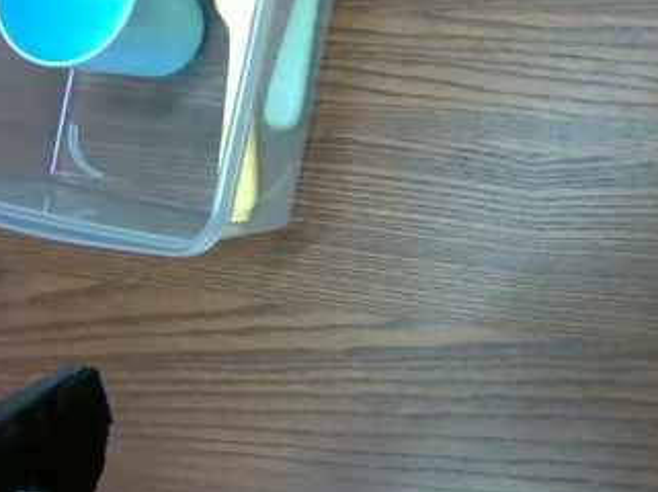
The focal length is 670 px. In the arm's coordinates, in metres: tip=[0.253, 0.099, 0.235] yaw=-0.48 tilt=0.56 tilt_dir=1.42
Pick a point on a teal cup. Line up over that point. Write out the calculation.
Teal cup: at (97, 13)
Spot straight below the gripper: (511, 280)
Offset right in the picture ≈ -0.214 m
Offset up in the picture ≈ 0.139 m
Picture right, in the arm's axes = (cos(yaw), sin(yaw)) = (cos(-0.48), sin(-0.48)) = (0.887, -0.462)
Picture up, in the arm's axes = (-sin(yaw), cos(yaw)) = (0.462, 0.887)
Move = offset right × picture right + offset up × picture up = -0.214 × (0.887, -0.462) + 0.139 × (0.462, 0.887) = (-0.126, 0.222) m
Target = tip + move = (0.253, 0.099) + (-0.126, 0.222) = (0.127, 0.321) m
Distance to move = √((-0.126)² + 0.222²) = 0.255 m
Already lined up (within 0.02 m)? 0.255 ≥ 0.02, so no
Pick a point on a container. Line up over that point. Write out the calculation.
Container: at (74, 156)
Spot straight below the gripper: (511, 280)
Offset right in the picture ≈ -0.260 m
Offset up in the picture ≈ 0.068 m
Picture right, in the arm's axes = (cos(yaw), sin(yaw)) = (cos(-0.48), sin(-0.48)) = (0.887, -0.462)
Picture up, in the arm's axes = (-sin(yaw), cos(yaw)) = (0.462, 0.887)
Move = offset right × picture right + offset up × picture up = -0.260 × (0.887, -0.462) + 0.068 × (0.462, 0.887) = (-0.199, 0.180) m
Target = tip + move = (0.253, 0.099) + (-0.199, 0.180) = (0.054, 0.279) m
Distance to move = √((-0.199)² + 0.180²) = 0.268 m
Already lined up (within 0.02 m)? 0.268 ≥ 0.02, so no
